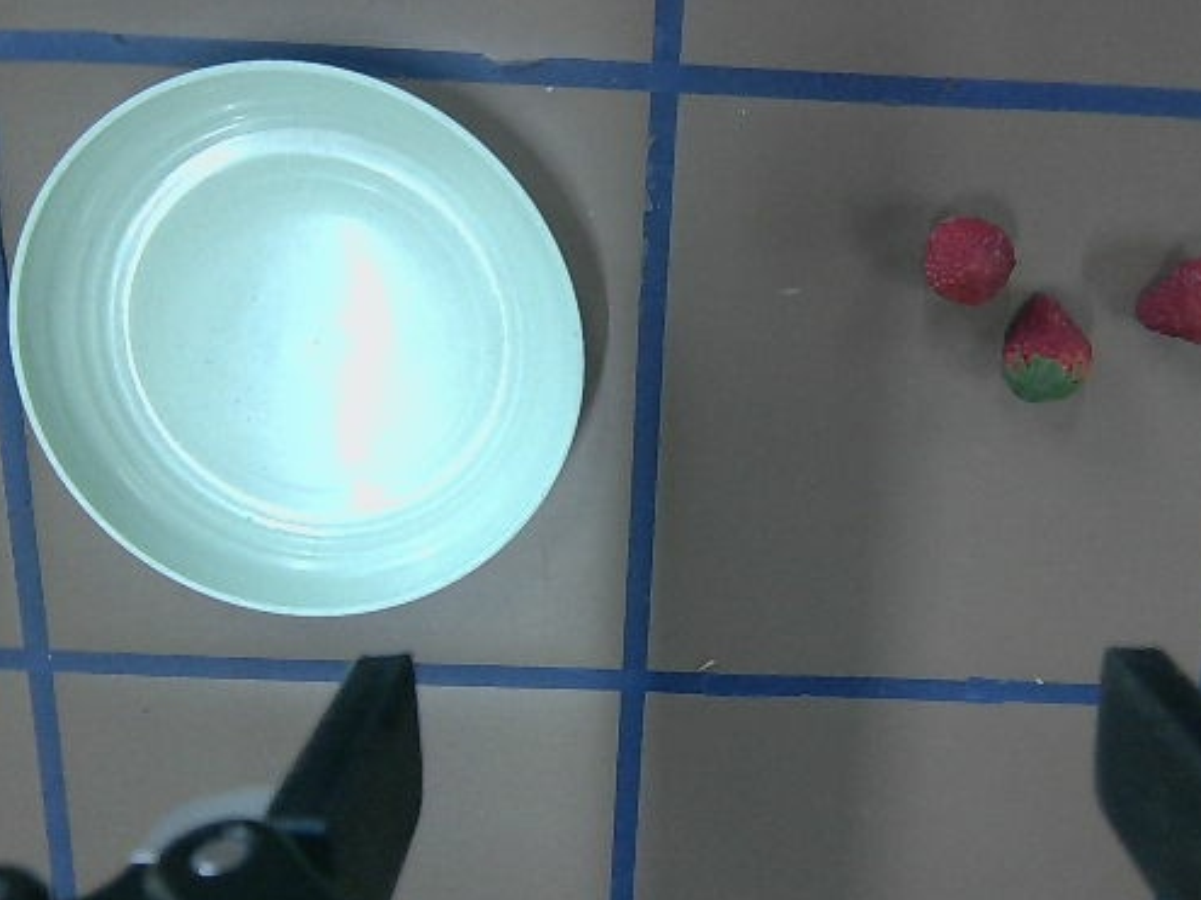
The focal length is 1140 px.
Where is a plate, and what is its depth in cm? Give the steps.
Location: (297, 316)
Edge pixels: (88, 132), (502, 545)
Size in pixels = sqrt((502 - 88)^2 + (545 - 132)^2) = 585 px
True size ≈ 19.5 cm
Depth = focal length * true size / size in pixels = 1140 * 19.5 / 585 = 38.0 cm
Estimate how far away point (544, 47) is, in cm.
38.8
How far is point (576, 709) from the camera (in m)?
0.461
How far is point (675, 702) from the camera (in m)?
0.461
